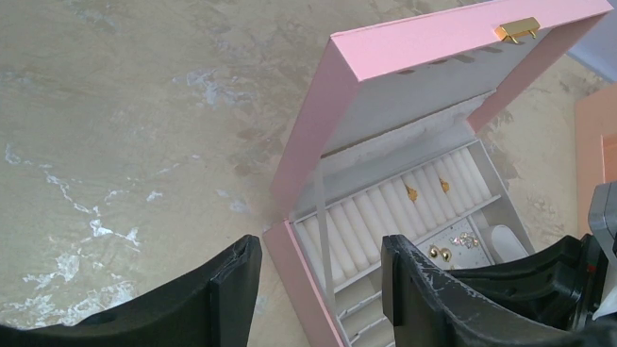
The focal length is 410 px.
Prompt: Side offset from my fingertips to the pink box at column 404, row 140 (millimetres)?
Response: right: 57 mm

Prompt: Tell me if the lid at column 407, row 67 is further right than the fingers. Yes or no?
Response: yes

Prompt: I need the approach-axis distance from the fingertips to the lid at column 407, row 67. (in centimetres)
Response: 8.2 cm

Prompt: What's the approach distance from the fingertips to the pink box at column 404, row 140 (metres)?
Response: 0.179 m

